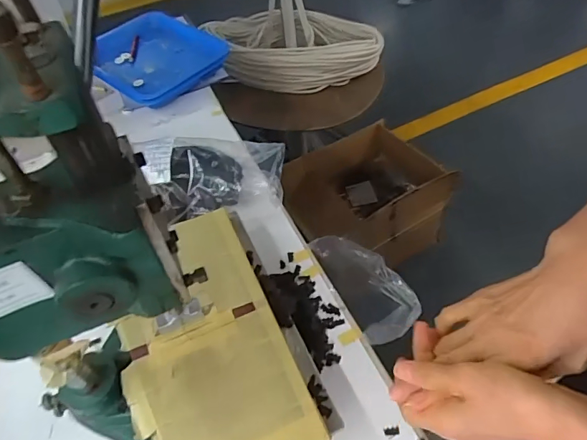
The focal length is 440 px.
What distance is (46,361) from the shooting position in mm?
388

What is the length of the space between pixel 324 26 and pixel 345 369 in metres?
1.29

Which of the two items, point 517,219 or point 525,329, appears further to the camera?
point 517,219

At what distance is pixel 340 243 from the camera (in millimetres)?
641

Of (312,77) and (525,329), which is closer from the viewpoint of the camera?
(525,329)

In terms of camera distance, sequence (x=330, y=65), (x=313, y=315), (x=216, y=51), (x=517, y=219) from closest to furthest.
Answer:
1. (x=313, y=315)
2. (x=216, y=51)
3. (x=330, y=65)
4. (x=517, y=219)

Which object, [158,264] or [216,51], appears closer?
[158,264]

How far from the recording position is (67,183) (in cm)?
28.9

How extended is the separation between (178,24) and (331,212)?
774mm

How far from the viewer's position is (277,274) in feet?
1.98

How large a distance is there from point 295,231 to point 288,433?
0.950 feet

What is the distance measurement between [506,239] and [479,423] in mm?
2051

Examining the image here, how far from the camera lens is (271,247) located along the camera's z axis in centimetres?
63.2

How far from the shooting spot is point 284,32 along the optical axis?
5.148 ft

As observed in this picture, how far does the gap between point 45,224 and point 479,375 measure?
0.31 meters

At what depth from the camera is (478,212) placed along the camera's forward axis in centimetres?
210.7

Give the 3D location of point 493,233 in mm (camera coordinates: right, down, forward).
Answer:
(962, 63, 2126)

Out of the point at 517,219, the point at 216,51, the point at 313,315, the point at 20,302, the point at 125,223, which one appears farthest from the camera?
the point at 517,219

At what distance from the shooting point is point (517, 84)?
207.6cm

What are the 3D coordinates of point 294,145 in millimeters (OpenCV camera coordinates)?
(3, -344, 2014)

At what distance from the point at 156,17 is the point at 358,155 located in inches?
30.74

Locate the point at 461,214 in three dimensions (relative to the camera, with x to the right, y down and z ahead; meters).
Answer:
(0.797, -0.026, 2.097)

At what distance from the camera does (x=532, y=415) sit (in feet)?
0.92
